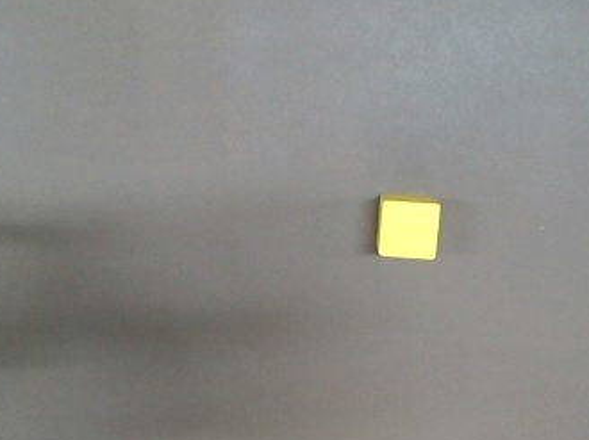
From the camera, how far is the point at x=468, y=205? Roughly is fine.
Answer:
The depth is 63 centimetres.
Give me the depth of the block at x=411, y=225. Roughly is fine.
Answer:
Its depth is about 60 centimetres.
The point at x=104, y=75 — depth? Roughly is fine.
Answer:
I'd say 64 centimetres.
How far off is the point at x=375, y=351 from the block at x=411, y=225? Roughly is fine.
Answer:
The distance is about 14 centimetres.
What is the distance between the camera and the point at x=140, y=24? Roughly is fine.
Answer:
I'd estimate 63 centimetres.
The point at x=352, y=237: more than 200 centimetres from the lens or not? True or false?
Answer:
False.
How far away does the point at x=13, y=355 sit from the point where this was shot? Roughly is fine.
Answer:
Depth: 69 centimetres.
